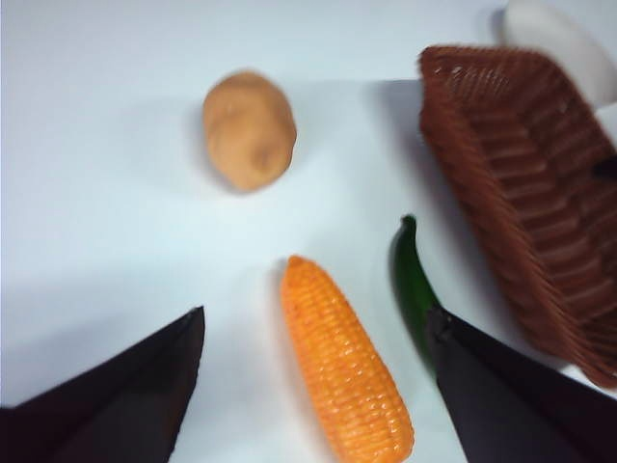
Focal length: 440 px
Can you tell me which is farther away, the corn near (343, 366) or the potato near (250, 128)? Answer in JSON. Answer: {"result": "potato"}
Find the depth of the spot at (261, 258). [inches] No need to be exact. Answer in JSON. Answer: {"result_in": 12}
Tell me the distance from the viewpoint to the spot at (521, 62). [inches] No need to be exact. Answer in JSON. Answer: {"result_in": 17}
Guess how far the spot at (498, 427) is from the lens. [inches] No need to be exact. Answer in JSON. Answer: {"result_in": 4}
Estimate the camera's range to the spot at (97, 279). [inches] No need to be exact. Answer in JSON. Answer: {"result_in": 10}
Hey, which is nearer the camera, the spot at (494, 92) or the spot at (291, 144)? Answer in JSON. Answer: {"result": "spot at (291, 144)"}
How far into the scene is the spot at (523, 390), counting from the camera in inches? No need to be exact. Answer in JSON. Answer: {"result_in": 3}
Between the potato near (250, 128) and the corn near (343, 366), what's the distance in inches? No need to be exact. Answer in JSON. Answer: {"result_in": 6}
